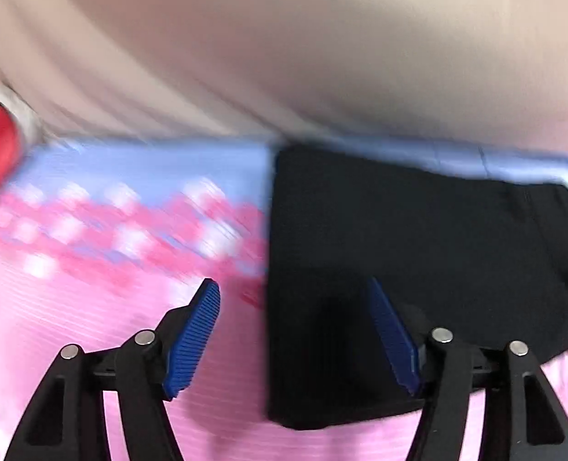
* **depth of the beige curtain at (294, 23) (mm):** 159
* **the beige curtain at (294, 23) ↔ the black pants at (422, 247) distance (mm):** 189
* **the pink floral sheet at (79, 320) depth value (mm):** 205
* **the surface at (179, 258) depth (mm):** 253
* **the black pants at (422, 247) distance to camera (mm):** 191
